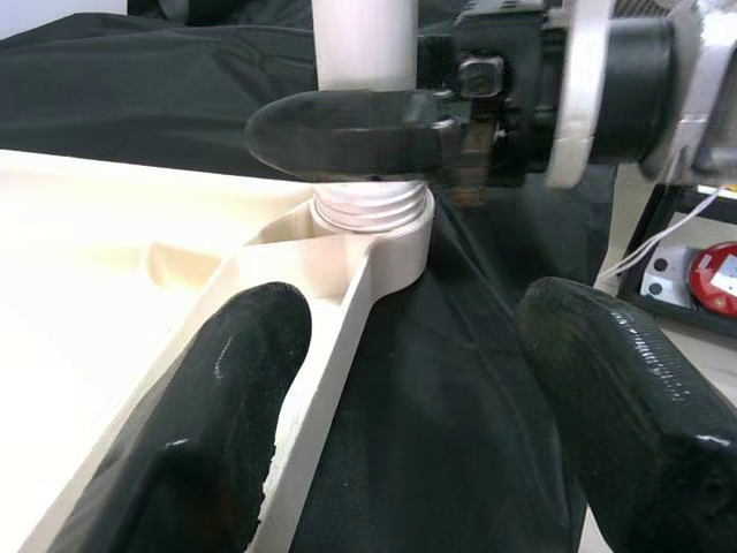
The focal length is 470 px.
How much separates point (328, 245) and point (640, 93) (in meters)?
0.117

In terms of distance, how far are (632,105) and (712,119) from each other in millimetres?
20

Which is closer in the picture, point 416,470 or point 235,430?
point 235,430

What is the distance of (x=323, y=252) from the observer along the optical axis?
19.0 cm

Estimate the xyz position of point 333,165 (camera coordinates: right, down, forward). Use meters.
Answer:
(-0.014, -0.039, 0.166)

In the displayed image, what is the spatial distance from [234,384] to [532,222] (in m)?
0.216

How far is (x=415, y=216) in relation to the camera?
19.3 cm

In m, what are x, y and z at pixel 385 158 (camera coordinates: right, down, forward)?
(0.004, -0.039, 0.155)

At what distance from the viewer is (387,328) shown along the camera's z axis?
20.3 cm

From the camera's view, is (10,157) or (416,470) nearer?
(416,470)

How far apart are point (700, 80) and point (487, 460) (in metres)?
0.129

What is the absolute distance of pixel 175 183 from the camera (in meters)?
0.209

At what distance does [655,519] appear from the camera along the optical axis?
0.061m

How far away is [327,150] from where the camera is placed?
0.160 m

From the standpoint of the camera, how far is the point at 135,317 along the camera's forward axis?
0.195 metres

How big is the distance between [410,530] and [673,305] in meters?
0.936

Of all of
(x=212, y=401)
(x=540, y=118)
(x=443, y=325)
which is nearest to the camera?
(x=212, y=401)

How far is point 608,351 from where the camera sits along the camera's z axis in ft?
0.221

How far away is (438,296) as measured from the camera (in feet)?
0.705

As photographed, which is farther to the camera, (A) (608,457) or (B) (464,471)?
(B) (464,471)

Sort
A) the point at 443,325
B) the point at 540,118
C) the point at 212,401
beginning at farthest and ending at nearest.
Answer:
the point at 443,325 → the point at 540,118 → the point at 212,401

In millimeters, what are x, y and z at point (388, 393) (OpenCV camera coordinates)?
(6, 45, 180)

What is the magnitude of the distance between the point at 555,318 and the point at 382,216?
112mm
